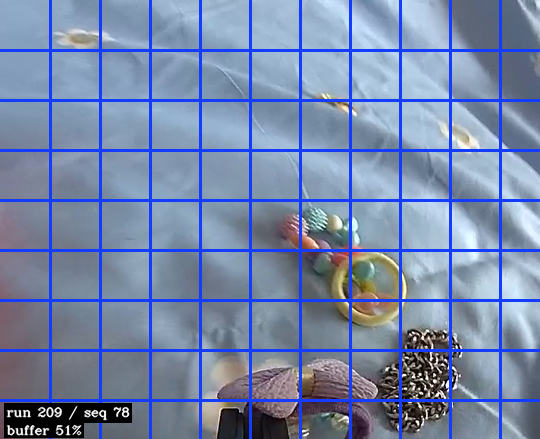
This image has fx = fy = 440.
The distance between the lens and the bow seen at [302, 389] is 12 centimetres.
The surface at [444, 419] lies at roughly 18 centimetres from the camera.
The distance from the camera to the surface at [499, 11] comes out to 52 centimetres.
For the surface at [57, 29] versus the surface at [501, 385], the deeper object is the surface at [57, 29].
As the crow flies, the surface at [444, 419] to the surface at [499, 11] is 59 centimetres.
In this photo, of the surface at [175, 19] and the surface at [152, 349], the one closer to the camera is the surface at [152, 349].
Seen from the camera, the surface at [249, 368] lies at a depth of 17 centimetres.
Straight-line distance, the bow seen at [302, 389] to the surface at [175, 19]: 35 centimetres.
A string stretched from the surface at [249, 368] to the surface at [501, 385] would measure 14 centimetres.
